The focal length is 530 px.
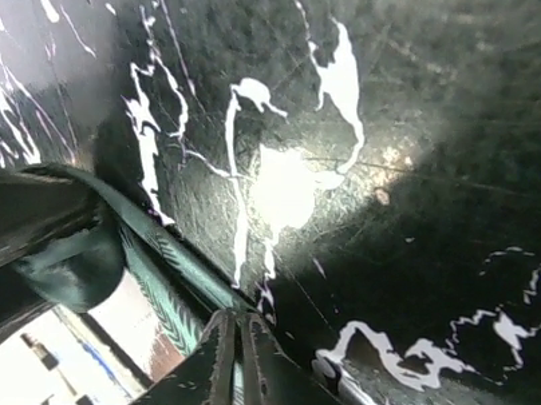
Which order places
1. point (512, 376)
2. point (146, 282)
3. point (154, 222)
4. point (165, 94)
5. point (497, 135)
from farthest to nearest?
point (146, 282), point (154, 222), point (165, 94), point (512, 376), point (497, 135)

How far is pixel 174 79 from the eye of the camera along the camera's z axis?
0.109 metres

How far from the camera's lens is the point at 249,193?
112 millimetres

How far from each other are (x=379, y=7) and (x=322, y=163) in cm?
3.0

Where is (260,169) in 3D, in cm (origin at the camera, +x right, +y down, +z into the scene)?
(-0.2, -0.6, 10.4)

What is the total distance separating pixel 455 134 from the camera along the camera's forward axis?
68mm

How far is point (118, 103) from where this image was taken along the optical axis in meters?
0.134

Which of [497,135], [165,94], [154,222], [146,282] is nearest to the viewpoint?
[497,135]

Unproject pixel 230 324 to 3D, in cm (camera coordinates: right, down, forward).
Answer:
(-1.0, 3.1, 13.2)

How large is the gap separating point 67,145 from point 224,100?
0.332 feet

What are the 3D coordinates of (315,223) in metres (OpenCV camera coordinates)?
(0.008, 0.004, 0.101)

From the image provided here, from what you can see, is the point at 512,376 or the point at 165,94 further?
the point at 165,94

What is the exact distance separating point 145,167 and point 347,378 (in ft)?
0.253

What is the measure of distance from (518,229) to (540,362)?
25 mm

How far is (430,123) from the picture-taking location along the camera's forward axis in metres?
0.070

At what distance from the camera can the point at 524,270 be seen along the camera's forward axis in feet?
0.236

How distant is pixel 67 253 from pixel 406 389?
0.113 meters

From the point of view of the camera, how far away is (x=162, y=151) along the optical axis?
0.131 m

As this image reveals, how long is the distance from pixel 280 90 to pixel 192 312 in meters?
0.098

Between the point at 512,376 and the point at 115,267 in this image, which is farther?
the point at 115,267

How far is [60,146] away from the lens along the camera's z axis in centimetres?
18.8

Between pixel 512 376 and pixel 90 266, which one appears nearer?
pixel 512 376

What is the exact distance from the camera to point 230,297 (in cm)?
14.6
